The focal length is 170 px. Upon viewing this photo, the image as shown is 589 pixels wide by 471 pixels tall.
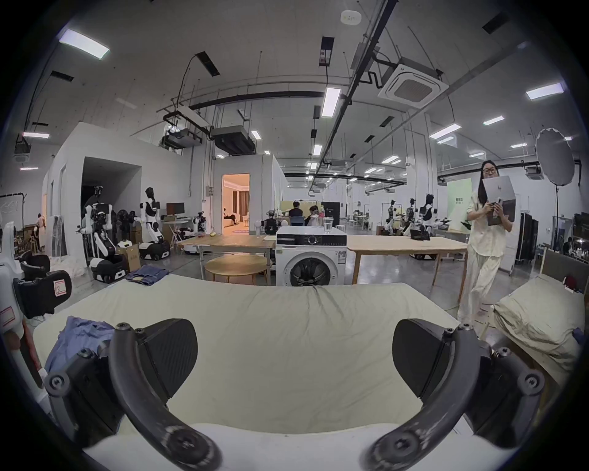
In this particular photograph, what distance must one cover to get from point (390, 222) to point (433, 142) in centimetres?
377.6

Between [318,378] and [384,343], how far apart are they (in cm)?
28.3

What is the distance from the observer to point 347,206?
7.75m

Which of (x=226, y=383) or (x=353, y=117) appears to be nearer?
(x=226, y=383)

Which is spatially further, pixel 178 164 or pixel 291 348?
pixel 178 164

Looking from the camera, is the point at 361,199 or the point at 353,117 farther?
the point at 361,199

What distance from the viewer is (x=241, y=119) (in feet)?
21.20

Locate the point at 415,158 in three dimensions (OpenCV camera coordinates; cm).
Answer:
(441.4, -282.9, 498.3)

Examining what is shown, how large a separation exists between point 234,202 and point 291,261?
19.170ft

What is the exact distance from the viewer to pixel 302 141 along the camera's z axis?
7.84 meters

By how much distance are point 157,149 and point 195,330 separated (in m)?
5.81

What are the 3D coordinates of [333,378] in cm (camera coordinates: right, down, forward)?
(11.1, 40.6, 38.1)

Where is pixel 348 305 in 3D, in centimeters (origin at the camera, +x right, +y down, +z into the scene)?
(26.4, 34.5, 79.3)

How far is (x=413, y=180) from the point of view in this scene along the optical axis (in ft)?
17.28

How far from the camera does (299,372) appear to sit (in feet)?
1.34

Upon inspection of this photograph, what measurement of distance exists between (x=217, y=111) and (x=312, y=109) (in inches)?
148.02

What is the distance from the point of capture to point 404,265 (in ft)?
10.47

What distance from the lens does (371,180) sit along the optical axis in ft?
24.00

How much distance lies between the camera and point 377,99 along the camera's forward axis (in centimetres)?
446.0

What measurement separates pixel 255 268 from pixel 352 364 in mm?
1461

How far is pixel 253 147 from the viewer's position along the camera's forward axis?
18.915 feet

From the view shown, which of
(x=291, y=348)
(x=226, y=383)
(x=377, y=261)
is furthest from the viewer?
(x=377, y=261)

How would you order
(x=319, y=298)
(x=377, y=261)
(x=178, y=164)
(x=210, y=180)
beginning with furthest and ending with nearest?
(x=210, y=180), (x=178, y=164), (x=377, y=261), (x=319, y=298)
